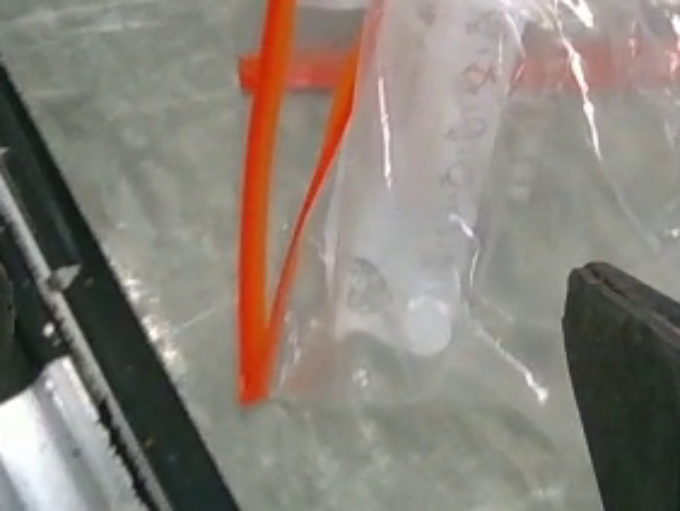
Question: distance camera point (384, 49)
(Unit: cm) Reply in plain English.
Answer: I'd say 33.3 centimetres.

Question: camera to point (587, 497) distance pls
(Unit: cm) Reply in plain English.
Answer: 33.3 centimetres.

Question: From this vantage point, how far off is point (543, 150)? (Unit: cm) Reply in plain English.
Answer: 33.0 centimetres from the camera.

Question: Along the viewing direction, how far away is point (401, 237)? (Unit: cm) Reply in plain English.
Answer: Maybe 33.6 centimetres.

Question: what depth is point (223, 83) at
(Unit: cm) Reply in plain English.
Answer: It's 34.1 centimetres away.

